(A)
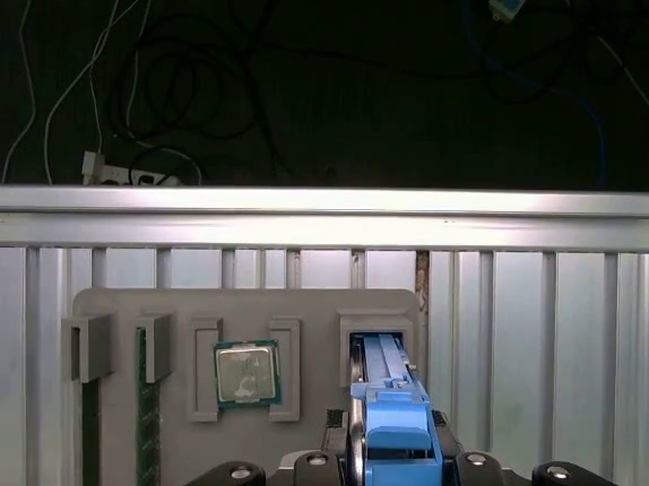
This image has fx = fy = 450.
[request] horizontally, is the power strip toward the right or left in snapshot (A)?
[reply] right
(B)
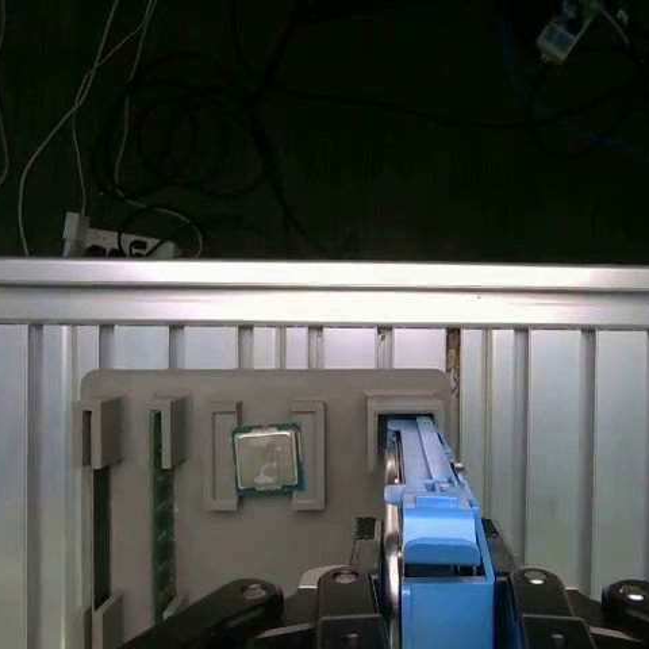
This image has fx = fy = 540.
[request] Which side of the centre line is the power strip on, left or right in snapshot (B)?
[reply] left
